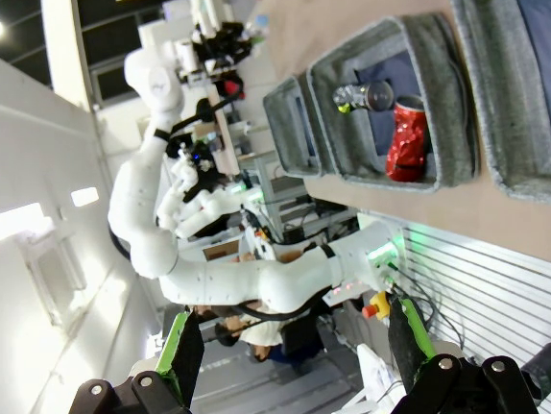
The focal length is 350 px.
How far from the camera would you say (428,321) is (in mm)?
853

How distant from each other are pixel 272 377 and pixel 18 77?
4771 millimetres

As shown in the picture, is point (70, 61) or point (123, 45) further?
point (123, 45)

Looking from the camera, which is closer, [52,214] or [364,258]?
[364,258]

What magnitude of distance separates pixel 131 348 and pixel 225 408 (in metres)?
1.471

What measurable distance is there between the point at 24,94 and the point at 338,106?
347.9 cm

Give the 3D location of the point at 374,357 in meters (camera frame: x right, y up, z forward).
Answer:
(0.322, -0.487, 1.036)

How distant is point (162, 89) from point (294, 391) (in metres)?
4.363

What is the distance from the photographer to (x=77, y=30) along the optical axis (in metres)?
4.862

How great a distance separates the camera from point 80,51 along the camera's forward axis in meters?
4.890

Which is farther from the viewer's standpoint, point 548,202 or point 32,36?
point 32,36

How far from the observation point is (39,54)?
451.7 centimetres

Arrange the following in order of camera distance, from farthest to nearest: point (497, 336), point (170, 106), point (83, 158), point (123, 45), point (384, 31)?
point (123, 45)
point (83, 158)
point (170, 106)
point (497, 336)
point (384, 31)

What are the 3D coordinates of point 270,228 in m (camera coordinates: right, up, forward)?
(-0.038, -0.148, 2.469)

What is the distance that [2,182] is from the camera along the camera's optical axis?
2085 mm

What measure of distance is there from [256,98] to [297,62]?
149.71 inches

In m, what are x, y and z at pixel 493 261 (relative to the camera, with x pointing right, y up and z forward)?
(0.421, -0.102, 0.580)

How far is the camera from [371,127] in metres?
0.605

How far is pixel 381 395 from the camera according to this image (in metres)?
0.999

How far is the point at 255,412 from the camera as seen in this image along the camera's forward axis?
3953 millimetres

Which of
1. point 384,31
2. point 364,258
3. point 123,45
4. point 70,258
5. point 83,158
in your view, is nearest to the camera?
point 384,31

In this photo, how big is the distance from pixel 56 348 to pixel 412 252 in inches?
101.56

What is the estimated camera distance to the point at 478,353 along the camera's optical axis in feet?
2.201
